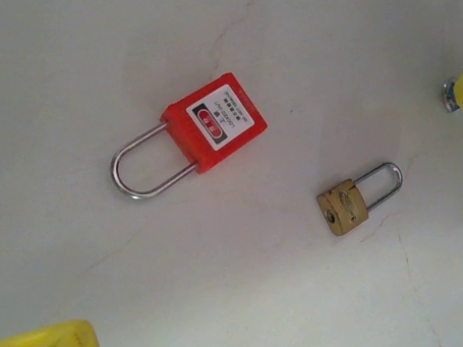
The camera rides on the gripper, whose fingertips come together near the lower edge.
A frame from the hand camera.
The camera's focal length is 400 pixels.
- EE-frame delta to the red padlock located at [211, 126]: 4.1 cm left, 1.1 cm up, 13.8 cm forward
- left or right from the fingertips to the small brass padlock located at [348, 203]: right
- TCP approach distance the small brass padlock located at [348, 203]: 16.1 cm
